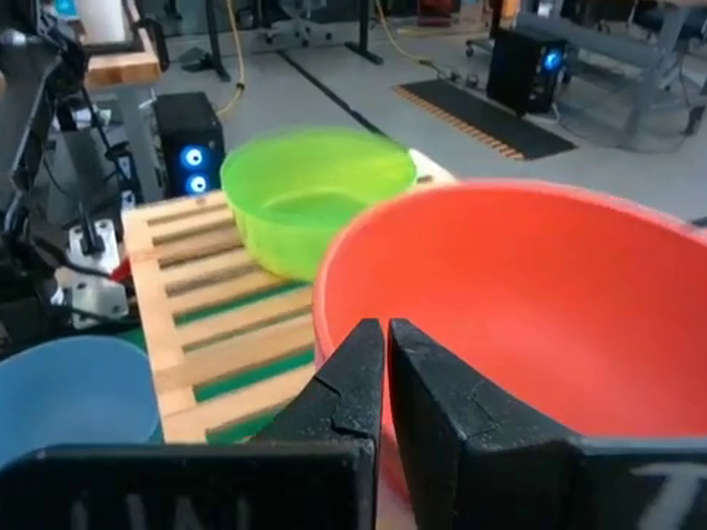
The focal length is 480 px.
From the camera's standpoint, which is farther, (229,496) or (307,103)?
(307,103)

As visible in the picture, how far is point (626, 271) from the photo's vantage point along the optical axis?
0.582 ft

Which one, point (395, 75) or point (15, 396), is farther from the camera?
point (395, 75)

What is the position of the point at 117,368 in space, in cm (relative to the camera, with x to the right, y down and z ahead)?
(-18.2, 8.0, 36.6)

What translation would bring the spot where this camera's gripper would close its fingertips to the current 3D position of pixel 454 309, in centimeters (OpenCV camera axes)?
(3.2, 0.0, 9.2)

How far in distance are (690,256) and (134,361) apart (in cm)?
35.2

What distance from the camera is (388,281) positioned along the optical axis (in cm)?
18.8

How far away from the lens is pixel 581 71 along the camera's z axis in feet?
8.67

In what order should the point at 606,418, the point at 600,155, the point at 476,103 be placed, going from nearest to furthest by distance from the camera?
the point at 606,418, the point at 600,155, the point at 476,103

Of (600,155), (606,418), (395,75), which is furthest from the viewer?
(395,75)

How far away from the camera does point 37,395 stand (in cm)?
35.8

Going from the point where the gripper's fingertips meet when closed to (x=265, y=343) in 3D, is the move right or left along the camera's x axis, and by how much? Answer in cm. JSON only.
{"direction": "left", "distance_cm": 5.4}

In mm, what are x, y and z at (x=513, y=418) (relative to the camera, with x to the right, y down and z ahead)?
(21, 21, 64)

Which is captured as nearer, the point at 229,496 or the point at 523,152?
the point at 229,496

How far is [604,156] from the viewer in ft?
7.36

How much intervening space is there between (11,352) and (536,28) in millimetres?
2930

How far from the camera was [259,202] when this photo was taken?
0.32 m

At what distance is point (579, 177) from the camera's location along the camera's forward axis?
6.858 ft

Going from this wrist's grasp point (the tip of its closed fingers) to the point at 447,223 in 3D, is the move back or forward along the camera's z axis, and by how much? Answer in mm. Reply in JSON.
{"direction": "forward", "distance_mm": 85}

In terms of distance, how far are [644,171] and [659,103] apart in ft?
1.40

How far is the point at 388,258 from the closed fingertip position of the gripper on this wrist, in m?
0.08

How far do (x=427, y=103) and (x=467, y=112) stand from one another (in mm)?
256

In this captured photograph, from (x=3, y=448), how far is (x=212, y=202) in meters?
0.23

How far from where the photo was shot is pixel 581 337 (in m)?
0.19

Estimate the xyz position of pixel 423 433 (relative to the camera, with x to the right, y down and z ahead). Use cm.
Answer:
(1.1, 2.7, 7.7)

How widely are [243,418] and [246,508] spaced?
0.599 ft

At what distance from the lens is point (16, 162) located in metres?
0.40
